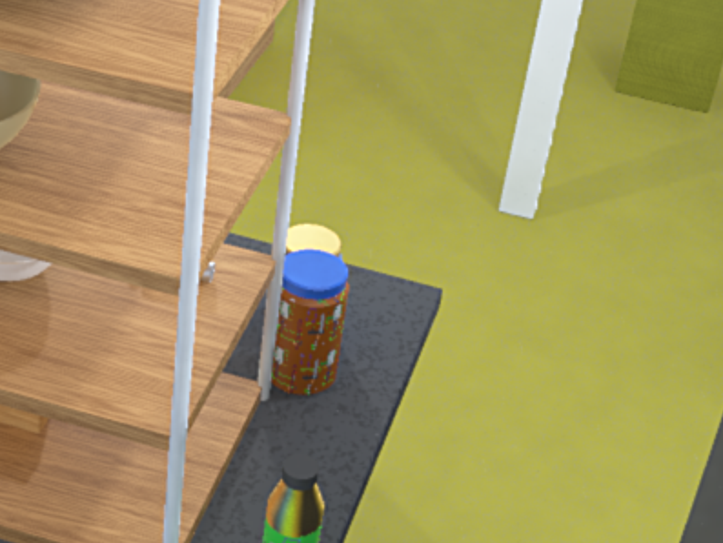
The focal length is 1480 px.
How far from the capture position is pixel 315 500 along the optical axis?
123.9 cm

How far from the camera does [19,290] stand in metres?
1.322

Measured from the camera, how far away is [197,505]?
53.30 inches

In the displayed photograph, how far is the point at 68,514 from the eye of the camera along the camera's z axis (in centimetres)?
132.5

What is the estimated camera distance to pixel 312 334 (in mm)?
1469

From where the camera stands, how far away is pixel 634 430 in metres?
2.567

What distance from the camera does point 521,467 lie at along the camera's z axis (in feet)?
8.059

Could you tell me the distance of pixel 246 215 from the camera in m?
2.957

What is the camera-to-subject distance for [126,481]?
4.485 ft
